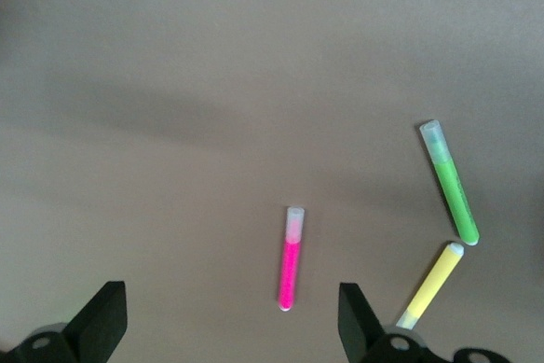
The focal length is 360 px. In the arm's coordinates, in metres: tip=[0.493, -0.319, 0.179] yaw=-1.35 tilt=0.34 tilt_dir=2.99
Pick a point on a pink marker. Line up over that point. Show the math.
Pink marker: at (294, 219)
Going straight down, the gripper lands at: (269, 155)
Error right in the picture ≈ 0.025 m
Error up in the picture ≈ -0.066 m
Picture right, in the arm's axes = (cos(yaw), sin(yaw)) = (cos(-1.35), sin(-1.35)) = (0.219, -0.976)
Picture up, in the arm's axes = (-sin(yaw), cos(yaw)) = (0.976, 0.219)
Move = error right × picture right + error up × picture up = 0.025 × (0.219, -0.976) + (-0.066) × (0.976, 0.219) = (-0.059, -0.039) m
Target = tip + move = (0.493, -0.319) + (-0.059, -0.039) = (0.434, -0.358) m
Length of the move = √((-0.059)² + (-0.039)²) = 0.071 m
Lined up before the move (within 0.02 m)? 0.071 ≥ 0.02, so no
